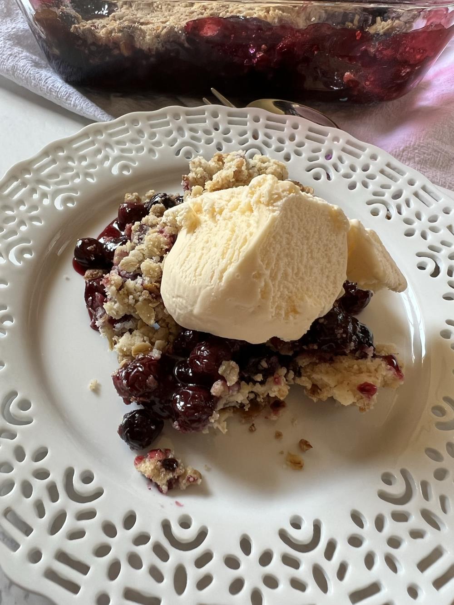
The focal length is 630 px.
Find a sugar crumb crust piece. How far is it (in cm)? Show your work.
Pixel: (166, 470)
Edge pixels: (134, 459), (199, 483)
Apparent size = √((199 - 134)² + (483 - 459)²) = 69 px
Actual size ≈ 2.6 cm
Depth = focal length · actual size / apparent size = 630 · 2.6 / 69 = 23.7 cm
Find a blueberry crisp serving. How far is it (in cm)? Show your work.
Pixel: (233, 303)
Edge pixels: (110, 345), (386, 250)
Apparent size = √((386 - 110)² + (345 - 250)²) = 292 px
Actual size ≈ 11.6 cm
Depth = focal length · actual size / apparent size = 630 · 11.6 / 292 = 25.0 cm
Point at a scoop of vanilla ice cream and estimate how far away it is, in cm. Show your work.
Pixel: (255, 260)
Edge pixels: (161, 285), (346, 236)
Apparent size = √((346 - 161)² + (285 - 236)²) = 191 px
Actual size ≈ 7.3 cm
Depth = focal length · actual size / apparent size = 630 · 7.3 / 191 = 24.1 cm
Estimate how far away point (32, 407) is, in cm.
24.1
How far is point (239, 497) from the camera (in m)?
0.234
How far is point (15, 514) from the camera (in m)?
0.220
